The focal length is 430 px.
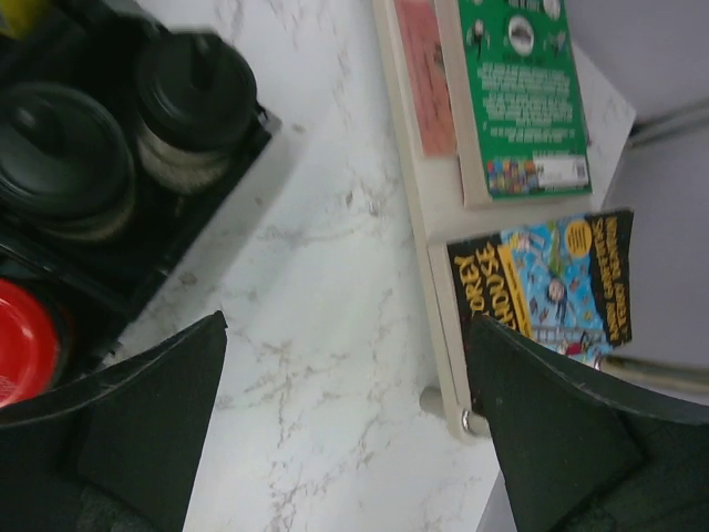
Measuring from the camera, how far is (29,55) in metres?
0.224

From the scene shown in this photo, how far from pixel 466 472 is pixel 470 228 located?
9.47 inches

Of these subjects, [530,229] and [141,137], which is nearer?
[141,137]

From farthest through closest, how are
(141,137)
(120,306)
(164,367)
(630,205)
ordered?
(630,205) → (141,137) → (120,306) → (164,367)

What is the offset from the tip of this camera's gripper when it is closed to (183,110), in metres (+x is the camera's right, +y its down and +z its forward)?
(-0.086, -0.102, 0.075)

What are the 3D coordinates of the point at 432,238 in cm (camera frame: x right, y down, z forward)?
(6.3, -2.2, 34.0)

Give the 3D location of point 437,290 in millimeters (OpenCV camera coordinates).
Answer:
(65, 19, 336)

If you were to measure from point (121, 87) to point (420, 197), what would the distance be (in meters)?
0.226

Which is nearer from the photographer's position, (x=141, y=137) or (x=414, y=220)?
(x=141, y=137)

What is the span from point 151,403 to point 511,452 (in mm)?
90

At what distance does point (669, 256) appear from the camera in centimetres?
48.1

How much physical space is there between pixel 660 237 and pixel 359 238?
0.369 metres

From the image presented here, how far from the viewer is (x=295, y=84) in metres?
0.371

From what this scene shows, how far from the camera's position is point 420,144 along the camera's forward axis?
0.334 m

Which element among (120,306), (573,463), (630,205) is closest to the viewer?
(573,463)

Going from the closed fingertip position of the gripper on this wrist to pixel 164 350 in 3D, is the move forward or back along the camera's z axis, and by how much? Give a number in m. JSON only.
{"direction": "back", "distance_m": 0.038}

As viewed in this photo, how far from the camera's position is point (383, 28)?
0.342 metres

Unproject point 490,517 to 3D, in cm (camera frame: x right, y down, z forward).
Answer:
(13.7, 24.9, 42.8)

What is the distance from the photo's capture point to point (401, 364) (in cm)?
39.7

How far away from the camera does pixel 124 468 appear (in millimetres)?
85

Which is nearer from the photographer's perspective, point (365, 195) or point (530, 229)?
point (530, 229)

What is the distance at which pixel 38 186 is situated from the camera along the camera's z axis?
193 millimetres

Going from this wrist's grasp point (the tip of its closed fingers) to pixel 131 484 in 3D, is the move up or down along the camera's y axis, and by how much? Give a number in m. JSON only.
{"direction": "down", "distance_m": 0.024}

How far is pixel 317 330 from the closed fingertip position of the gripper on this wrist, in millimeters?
221

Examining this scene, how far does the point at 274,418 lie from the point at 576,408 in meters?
0.302

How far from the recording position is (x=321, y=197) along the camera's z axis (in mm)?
375

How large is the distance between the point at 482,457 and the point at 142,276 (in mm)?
360
